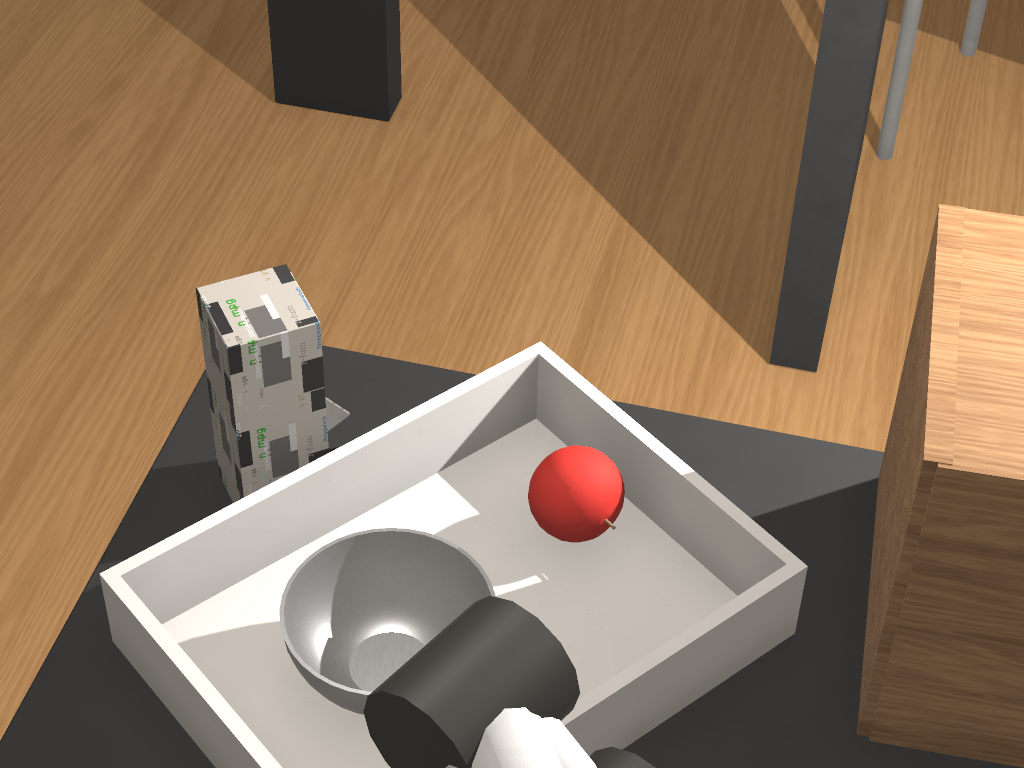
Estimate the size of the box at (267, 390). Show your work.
Real span ≈ 16.0 cm
Edge pixels: (253, 273), (279, 478)
Span in pixels = sqrt((279 - 253)^2 + (478 - 273)^2) = 207 px
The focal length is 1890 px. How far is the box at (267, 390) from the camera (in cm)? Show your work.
Depth = focal length * real span / span in pixels = 1890 * 16.0 / 207 = 146.1 cm
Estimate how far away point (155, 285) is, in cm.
296.9
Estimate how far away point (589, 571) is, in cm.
143.2
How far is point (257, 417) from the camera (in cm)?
137.9
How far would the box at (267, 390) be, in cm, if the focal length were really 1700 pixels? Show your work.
Depth = focal length * real span / span in pixels = 1700 * 16.0 / 207 = 131.4 cm
